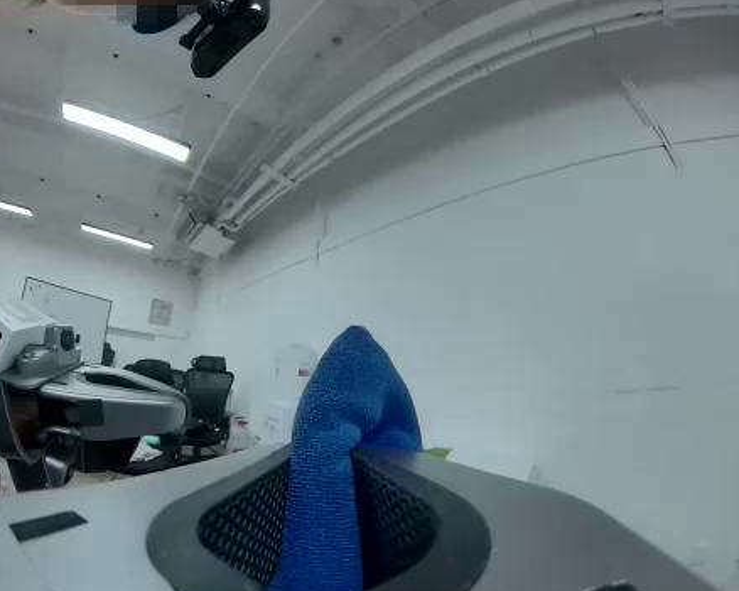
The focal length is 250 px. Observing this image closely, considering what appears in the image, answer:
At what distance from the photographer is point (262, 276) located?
9.858ft

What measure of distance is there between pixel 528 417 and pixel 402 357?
2.464ft

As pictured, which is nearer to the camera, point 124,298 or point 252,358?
point 252,358

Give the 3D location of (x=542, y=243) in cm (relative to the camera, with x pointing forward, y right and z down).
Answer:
(116.3, 85.4, -25.9)

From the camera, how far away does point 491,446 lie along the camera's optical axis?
1056mm

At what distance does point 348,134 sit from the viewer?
5.594ft

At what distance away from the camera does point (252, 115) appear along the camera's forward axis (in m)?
2.327

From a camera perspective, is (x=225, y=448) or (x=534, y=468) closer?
(x=534, y=468)

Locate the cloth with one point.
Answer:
[333,517]

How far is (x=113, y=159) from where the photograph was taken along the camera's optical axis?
2.292 m

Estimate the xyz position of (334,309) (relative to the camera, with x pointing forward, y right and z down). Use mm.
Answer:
(2001, -271, 112)

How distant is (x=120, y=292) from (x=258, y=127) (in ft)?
14.798

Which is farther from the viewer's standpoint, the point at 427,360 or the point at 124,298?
the point at 124,298

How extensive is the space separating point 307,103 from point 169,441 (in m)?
3.223

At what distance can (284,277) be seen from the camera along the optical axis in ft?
8.650

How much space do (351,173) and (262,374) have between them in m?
2.224

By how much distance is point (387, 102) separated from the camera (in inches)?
57.17

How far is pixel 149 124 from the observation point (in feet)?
6.797
